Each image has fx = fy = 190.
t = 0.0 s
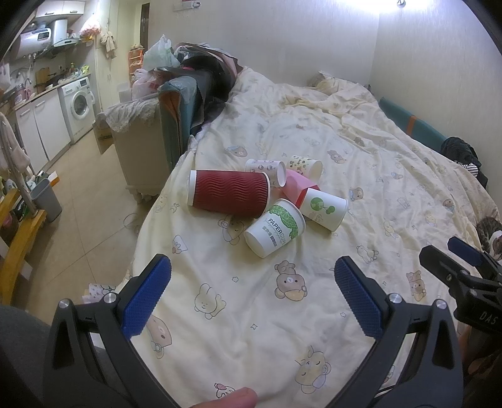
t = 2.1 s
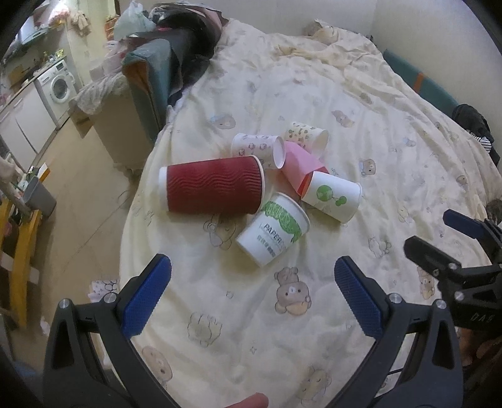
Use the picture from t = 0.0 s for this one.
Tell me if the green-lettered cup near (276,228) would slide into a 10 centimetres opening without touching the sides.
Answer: yes
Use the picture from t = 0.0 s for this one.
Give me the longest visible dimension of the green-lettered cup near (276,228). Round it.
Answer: around 10 centimetres
